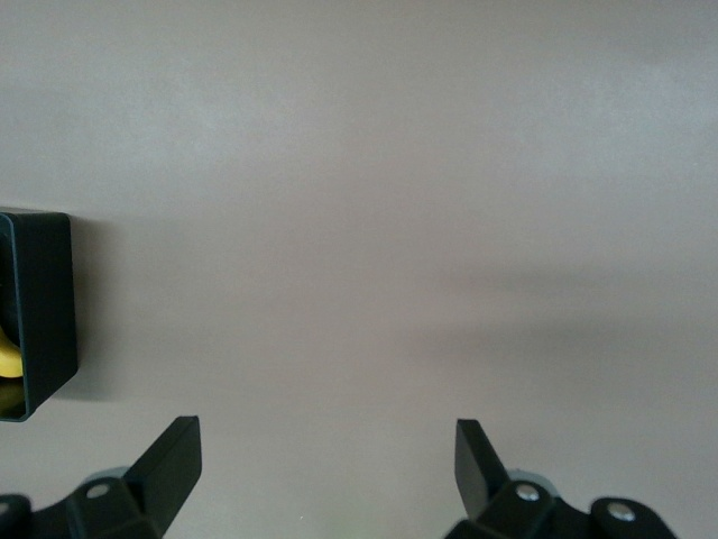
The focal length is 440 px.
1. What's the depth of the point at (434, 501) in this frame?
61.2cm.
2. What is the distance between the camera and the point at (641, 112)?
50.6cm.
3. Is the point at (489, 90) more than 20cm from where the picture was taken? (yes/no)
Yes.
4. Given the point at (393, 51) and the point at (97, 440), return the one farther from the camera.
The point at (97, 440).
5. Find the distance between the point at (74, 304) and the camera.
56.6cm.
